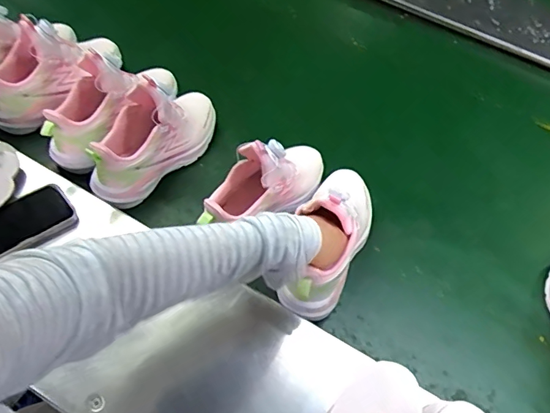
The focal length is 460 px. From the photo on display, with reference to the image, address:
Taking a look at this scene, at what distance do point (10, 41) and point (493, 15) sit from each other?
98.8cm

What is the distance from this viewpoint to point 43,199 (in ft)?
2.063

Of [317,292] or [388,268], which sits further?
[388,268]

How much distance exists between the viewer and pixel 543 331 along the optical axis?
2.112ft

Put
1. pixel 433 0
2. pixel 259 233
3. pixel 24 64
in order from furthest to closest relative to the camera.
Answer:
pixel 433 0, pixel 24 64, pixel 259 233

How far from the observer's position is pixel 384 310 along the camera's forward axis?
0.646 m

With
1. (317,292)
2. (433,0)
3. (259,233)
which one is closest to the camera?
(259,233)

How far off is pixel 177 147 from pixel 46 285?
1.307ft

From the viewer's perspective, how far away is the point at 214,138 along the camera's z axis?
76.7 cm

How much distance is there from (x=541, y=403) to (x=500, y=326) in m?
0.103

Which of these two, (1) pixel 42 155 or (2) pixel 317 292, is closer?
(2) pixel 317 292

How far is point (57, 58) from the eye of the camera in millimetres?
729

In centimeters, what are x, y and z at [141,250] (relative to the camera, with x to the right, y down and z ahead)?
(-12.0, 4.0, 41.6)

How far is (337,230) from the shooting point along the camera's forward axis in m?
0.578

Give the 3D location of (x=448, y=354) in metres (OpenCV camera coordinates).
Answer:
(0.233, 0.199, 0.622)

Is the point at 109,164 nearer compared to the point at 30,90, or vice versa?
the point at 109,164

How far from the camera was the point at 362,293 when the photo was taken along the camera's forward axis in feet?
2.129

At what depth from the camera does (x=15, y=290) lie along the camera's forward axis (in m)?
0.319

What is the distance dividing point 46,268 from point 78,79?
46.2 cm

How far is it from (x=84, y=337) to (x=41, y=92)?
49.5cm

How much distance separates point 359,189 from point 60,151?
0.450m

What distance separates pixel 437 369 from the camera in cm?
60.8

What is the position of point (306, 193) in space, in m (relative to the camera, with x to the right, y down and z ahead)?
(0.049, -0.020, 0.713)
